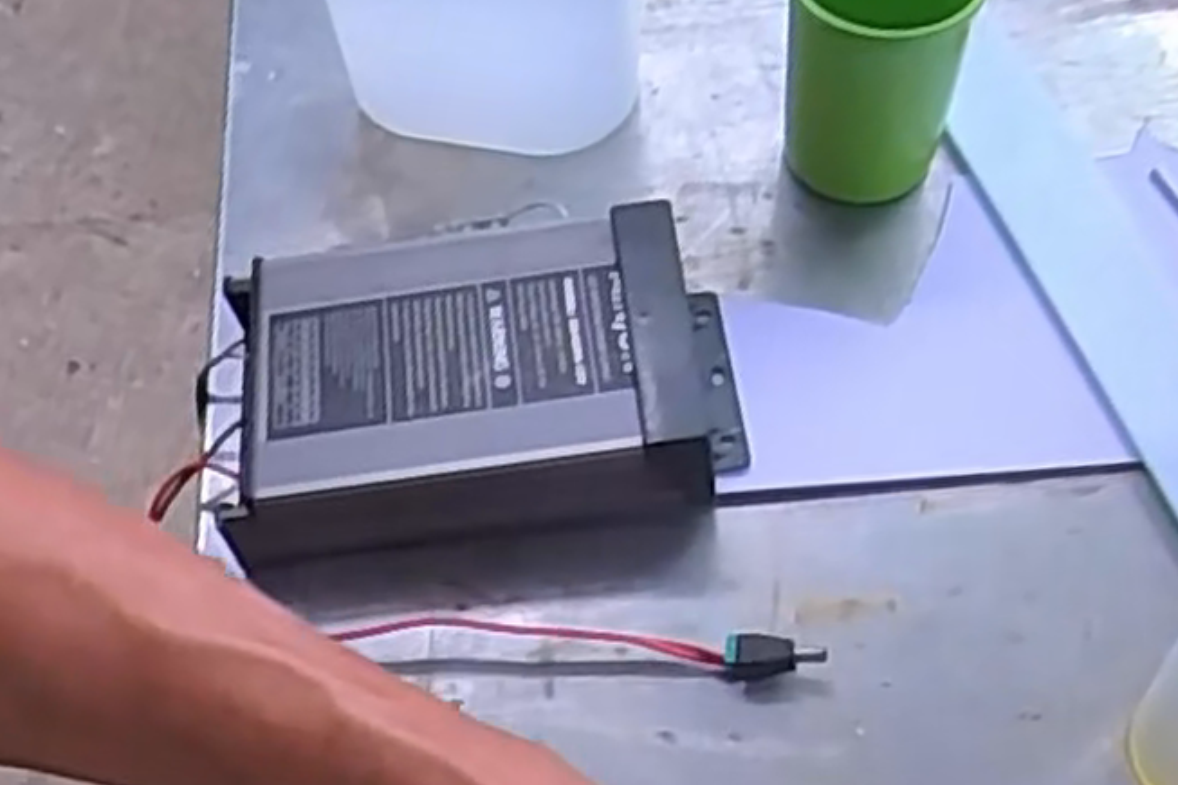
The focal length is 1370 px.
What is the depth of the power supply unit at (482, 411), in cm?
51.4
